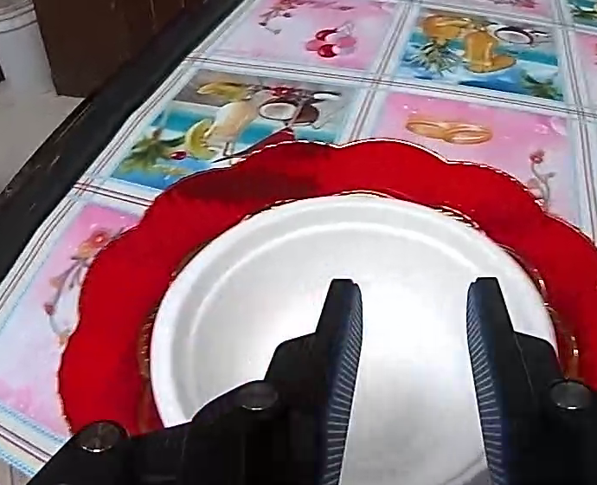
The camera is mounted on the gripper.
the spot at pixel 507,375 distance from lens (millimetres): 87
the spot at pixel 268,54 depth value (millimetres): 398
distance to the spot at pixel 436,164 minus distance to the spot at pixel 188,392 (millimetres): 69
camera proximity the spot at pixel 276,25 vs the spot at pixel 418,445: spot at pixel 418,445
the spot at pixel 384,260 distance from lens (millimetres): 207
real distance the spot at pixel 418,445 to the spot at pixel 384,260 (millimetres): 75
